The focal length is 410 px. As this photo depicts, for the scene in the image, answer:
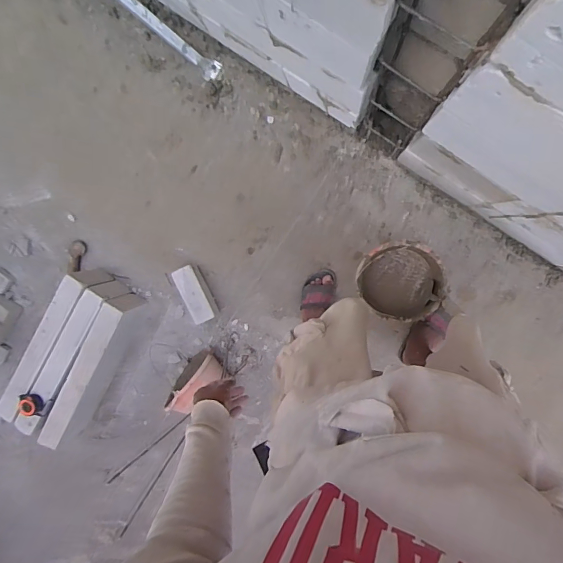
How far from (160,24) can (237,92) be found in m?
0.30

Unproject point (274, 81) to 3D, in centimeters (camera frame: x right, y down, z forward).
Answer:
(-2.4, -66.7, 136.5)

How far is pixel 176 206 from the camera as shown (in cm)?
146.3

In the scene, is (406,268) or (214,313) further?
(214,313)

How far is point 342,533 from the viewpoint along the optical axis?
0.26m

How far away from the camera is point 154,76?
1.48 m

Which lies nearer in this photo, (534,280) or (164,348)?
(534,280)

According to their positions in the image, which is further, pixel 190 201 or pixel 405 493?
pixel 190 201

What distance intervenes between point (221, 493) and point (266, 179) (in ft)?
3.54

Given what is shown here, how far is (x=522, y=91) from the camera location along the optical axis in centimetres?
53.1

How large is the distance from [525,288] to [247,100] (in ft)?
3.70

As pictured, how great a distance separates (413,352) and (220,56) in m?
1.21

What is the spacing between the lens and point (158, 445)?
5.358 ft

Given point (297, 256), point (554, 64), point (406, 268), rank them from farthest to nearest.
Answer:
1. point (297, 256)
2. point (406, 268)
3. point (554, 64)

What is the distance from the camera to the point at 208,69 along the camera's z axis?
1403 millimetres

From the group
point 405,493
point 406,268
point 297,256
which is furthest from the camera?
point 297,256

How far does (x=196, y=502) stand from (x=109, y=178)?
4.310ft

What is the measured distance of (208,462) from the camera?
0.59 m

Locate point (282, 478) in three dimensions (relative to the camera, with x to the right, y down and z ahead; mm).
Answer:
(1, 192, 398)

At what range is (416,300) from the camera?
130.6cm

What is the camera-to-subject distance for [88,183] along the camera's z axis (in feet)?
5.00

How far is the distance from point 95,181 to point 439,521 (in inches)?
62.36

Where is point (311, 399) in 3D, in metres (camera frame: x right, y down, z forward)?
(0.038, 0.151, 0.519)
